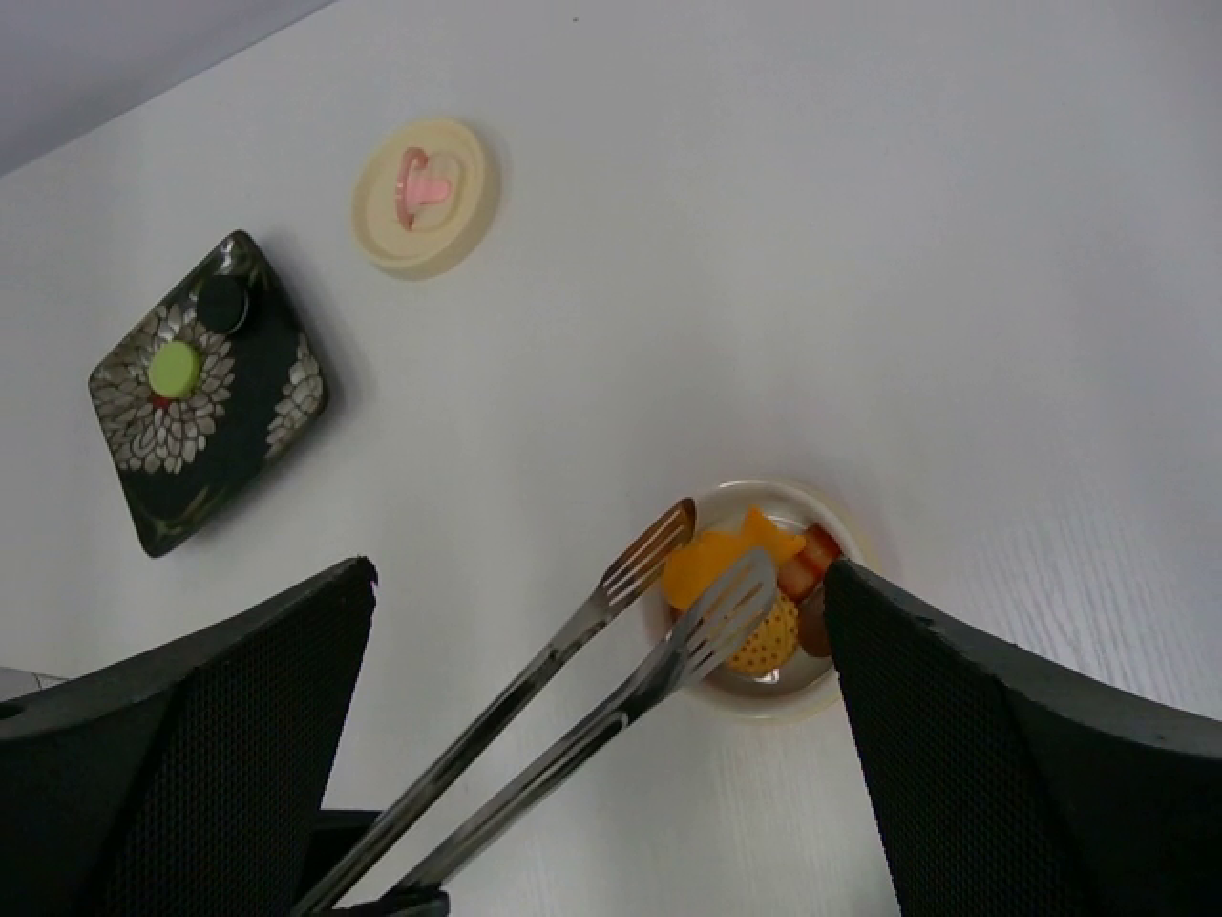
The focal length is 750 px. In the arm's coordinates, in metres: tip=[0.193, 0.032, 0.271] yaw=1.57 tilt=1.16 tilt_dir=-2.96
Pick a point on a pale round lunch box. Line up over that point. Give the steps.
Pale round lunch box: at (774, 698)
Where the gripper would land: (740, 609)
Offset right in the image ≈ -0.004 m
Offset up in the image ≈ -0.036 m
Image right, in the arm's axes = (cos(yaw), sin(yaw)) = (cos(1.57), sin(1.57)) = (0.001, 1.000)
Image up, in the arm's axes = (-sin(yaw), cos(yaw)) = (-1.000, 0.001)
Move = offset right × image right + offset up × image up = -0.004 × (0.001, 1.000) + (-0.036) × (-1.000, 0.001) = (0.036, -0.004) m
Goal = tip + move = (0.193, 0.032) + (0.036, -0.004) = (0.229, 0.028) m
Length of the move = √(0.036² + (-0.004)²) = 0.036 m
Already lined up (within 0.02 m)? 0.036 ≥ 0.02, so no
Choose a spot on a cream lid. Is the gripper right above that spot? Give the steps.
Cream lid: at (422, 191)
Where the gripper would land: (740, 609)
Offset right in the image ≈ -0.228 m
Offset up in the image ≈ 0.292 m
Image right, in the arm's axes = (cos(yaw), sin(yaw)) = (cos(1.57), sin(1.57)) = (0.001, 1.000)
Image up, in the arm's axes = (-sin(yaw), cos(yaw)) = (-1.000, 0.001)
Move = offset right × image right + offset up × image up = -0.228 × (0.001, 1.000) + 0.292 × (-1.000, 0.001) = (-0.292, -0.228) m
Goal = tip + move = (0.193, 0.032) + (-0.292, -0.228) = (-0.099, -0.196) m
Length of the move = √((-0.292)² + (-0.228)²) = 0.370 m
Lined up (within 0.02 m)? 0.370 ≥ 0.02, so no
